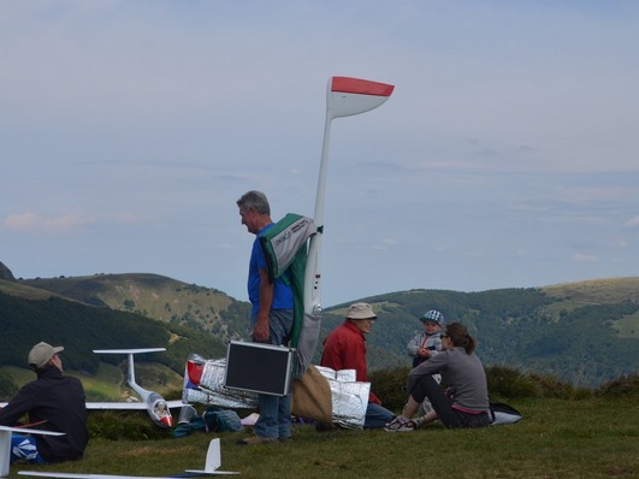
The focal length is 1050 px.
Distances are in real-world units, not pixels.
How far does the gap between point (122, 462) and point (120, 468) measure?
357mm

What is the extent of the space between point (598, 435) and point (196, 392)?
3848mm

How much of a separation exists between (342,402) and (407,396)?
13.6 ft

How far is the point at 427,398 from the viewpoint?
34.9 ft

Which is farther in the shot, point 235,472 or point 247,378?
point 247,378

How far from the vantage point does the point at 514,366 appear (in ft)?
49.7

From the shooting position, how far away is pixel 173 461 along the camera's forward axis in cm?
889

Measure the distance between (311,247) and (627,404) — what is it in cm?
443

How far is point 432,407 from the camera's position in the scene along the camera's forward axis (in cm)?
1042

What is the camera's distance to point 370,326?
37.1 ft

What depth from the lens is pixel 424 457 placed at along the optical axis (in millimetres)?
8387

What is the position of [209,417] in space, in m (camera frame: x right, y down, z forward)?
(-1.20, 1.95, 11.53)

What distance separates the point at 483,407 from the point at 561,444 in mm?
1514

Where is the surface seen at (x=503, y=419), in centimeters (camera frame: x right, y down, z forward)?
(183, 179, 1043)

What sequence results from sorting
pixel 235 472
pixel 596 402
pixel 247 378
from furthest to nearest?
1. pixel 596 402
2. pixel 247 378
3. pixel 235 472

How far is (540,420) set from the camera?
10621mm

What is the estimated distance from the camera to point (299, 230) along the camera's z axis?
9523mm

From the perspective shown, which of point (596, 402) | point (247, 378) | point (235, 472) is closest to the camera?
point (235, 472)

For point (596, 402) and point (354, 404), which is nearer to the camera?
point (354, 404)

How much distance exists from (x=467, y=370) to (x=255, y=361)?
7.09 feet

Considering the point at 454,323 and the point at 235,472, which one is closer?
the point at 235,472

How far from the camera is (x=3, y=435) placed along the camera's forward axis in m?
6.44

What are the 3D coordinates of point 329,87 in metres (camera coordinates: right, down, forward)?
(0.10, -1.50, 10.36)
